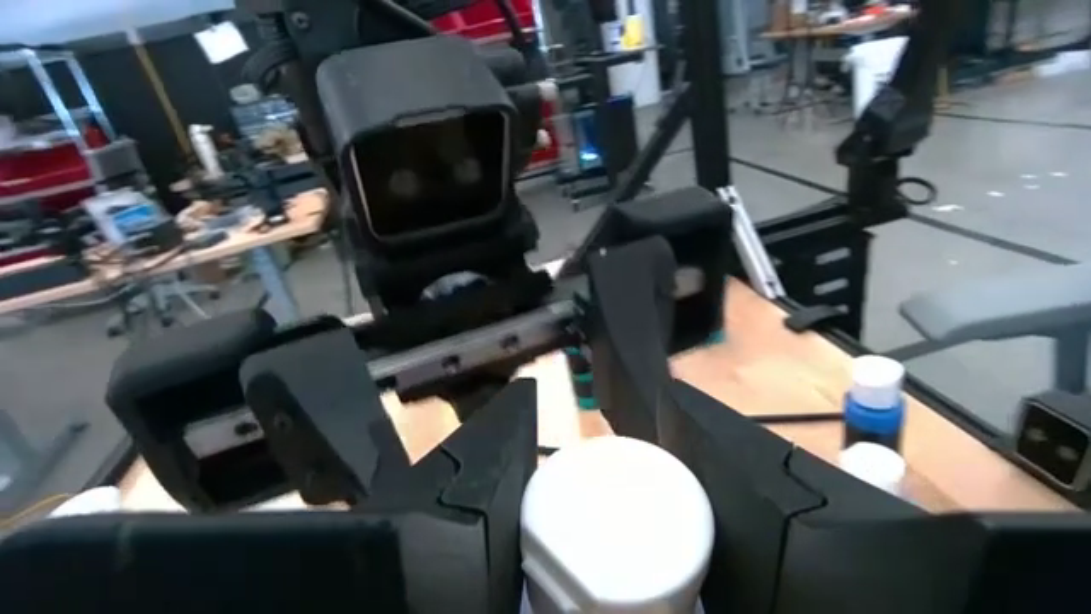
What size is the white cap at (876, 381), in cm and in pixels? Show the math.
True size ≈ 3.1 cm
Edge pixels: (874, 408), (879, 357)
Size in pixels = √((879 - 874)² + (408 - 357)²) = 51 px
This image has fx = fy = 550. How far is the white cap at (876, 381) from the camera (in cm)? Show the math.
Depth = focal length × true size / size in pixels = 550 × 3.1 / 51 = 33.4 cm
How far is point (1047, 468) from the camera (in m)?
0.339
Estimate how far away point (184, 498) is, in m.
0.156
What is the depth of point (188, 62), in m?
3.884
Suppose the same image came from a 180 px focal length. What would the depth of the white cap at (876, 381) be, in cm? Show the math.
Depth = focal length × true size / size in pixels = 180 × 3.1 / 51 = 10.9 cm
